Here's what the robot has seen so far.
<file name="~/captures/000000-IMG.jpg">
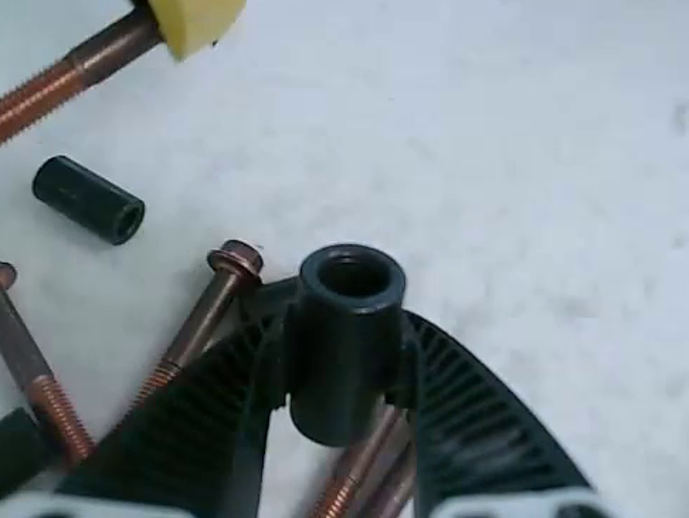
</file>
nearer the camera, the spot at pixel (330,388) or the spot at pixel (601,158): the spot at pixel (330,388)
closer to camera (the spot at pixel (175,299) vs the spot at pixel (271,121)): the spot at pixel (175,299)
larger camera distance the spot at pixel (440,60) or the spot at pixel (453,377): the spot at pixel (440,60)
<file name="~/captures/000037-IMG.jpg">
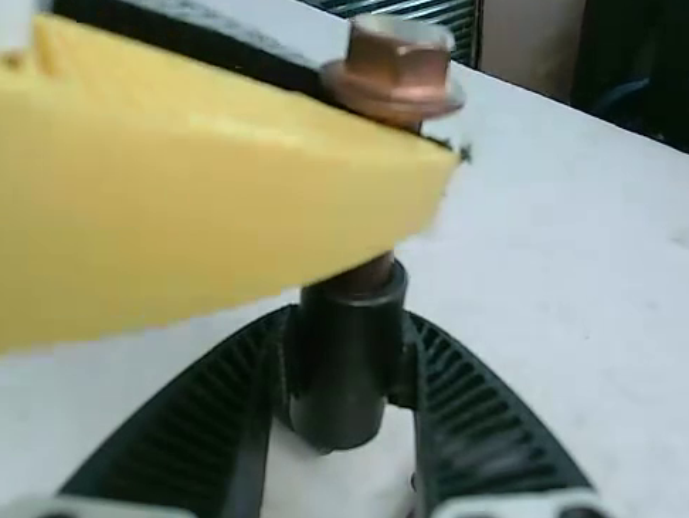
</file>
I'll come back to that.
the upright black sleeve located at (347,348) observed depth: 0.118 meters
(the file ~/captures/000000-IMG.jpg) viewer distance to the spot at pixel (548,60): 0.305 meters
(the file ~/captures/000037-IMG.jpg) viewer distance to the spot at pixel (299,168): 0.077 meters
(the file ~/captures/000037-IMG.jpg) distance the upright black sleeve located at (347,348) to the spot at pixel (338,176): 0.044 meters
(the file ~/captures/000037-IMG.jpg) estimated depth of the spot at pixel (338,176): 0.083 meters
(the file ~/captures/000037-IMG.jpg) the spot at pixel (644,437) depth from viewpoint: 0.236 meters
